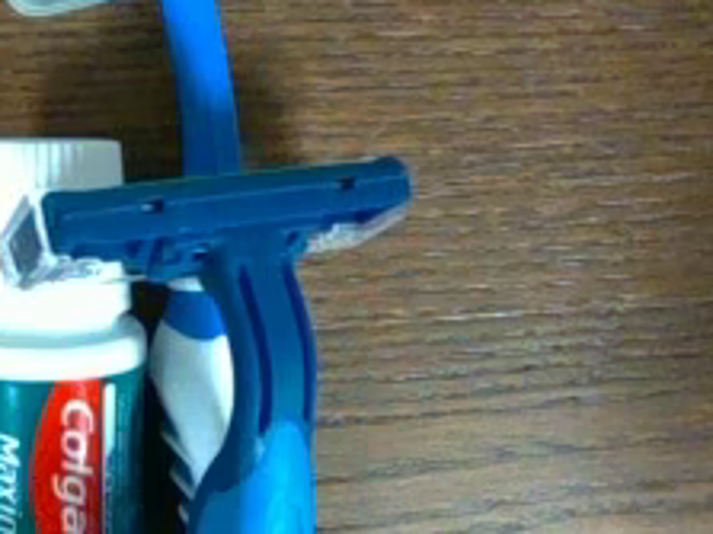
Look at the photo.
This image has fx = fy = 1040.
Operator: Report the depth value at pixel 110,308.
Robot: 4.0 inches
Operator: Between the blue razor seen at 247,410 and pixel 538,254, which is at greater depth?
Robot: Pixel 538,254
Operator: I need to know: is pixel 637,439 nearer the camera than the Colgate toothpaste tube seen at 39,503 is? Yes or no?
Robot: No
